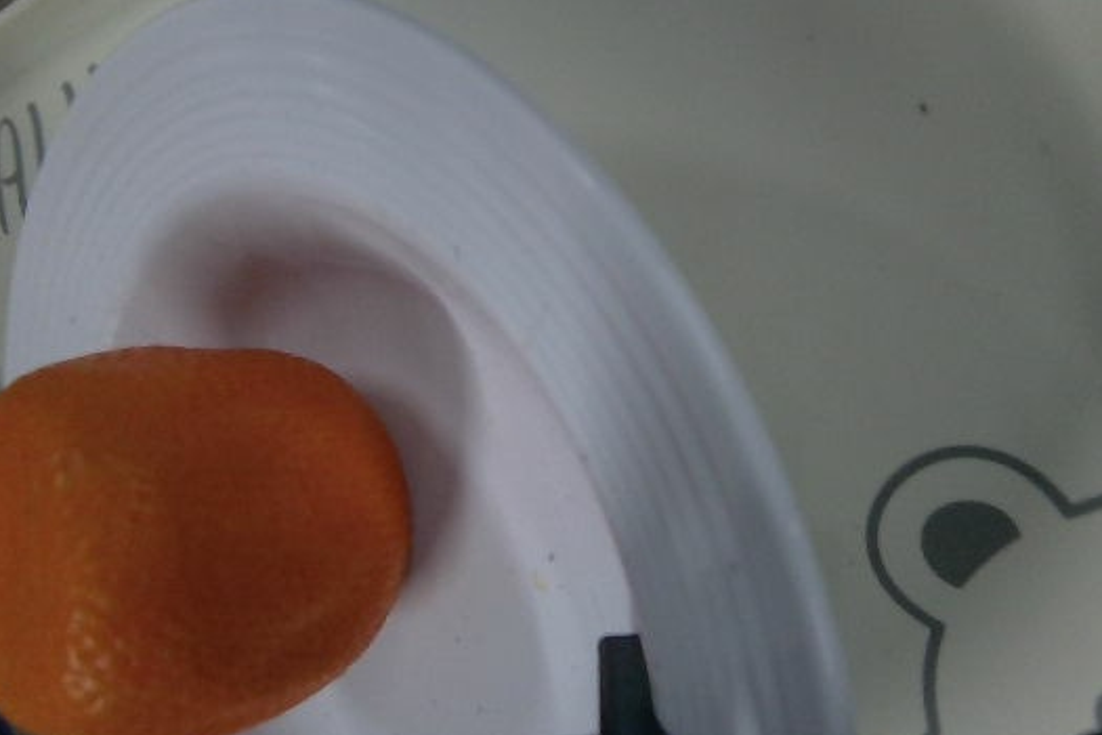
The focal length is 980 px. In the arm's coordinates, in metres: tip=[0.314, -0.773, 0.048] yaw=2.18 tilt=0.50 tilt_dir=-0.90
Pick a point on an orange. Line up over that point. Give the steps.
Orange: pixel (179, 523)
Spot straight below the gripper: (744, 612)
Gap right in the image: about -0.059 m
Gap up in the image: about 0.035 m
Image right, in the arm's axes = (cos(yaw), sin(yaw)) = (cos(2.18), sin(2.18)) = (-0.572, 0.820)
Image up, in the arm's axes = (-sin(yaw), cos(yaw)) = (-0.820, -0.572)
Move = gap right * image right + gap up * image up = -0.059 * (-0.572, 0.820) + 0.035 * (-0.820, -0.572) = (0.005, -0.068) m
Target = tip + move = (0.314, -0.773) + (0.005, -0.068) = (0.319, -0.841) m
Distance to move = sqrt(0.005^2 + (-0.068)^2) = 0.068 m
Lined up before the move (within 0.02 m)? 0.068 >= 0.02, so no
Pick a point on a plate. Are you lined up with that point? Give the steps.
Plate: pixel (290, 173)
Spot straight below the gripper: (744, 612)
Gap right in the image: about -0.048 m
Gap up in the image: about 0.087 m
Image right, in the arm's axes = (cos(yaw), sin(yaw)) = (cos(2.18), sin(2.18)) = (-0.572, 0.820)
Image up, in the arm's axes = (-sin(yaw), cos(yaw)) = (-0.820, -0.572)
Move = gap right * image right + gap up * image up = -0.048 * (-0.572, 0.820) + 0.087 * (-0.820, -0.572) = (-0.044, -0.089) m
Target = tip + move = (0.314, -0.773) + (-0.044, -0.089) = (0.270, -0.862) m
Distance to move = sqrt((-0.044)^2 + (-0.089)^2) = 0.099 m
Lined up (within 0.02 m)? 0.099 >= 0.02, so no
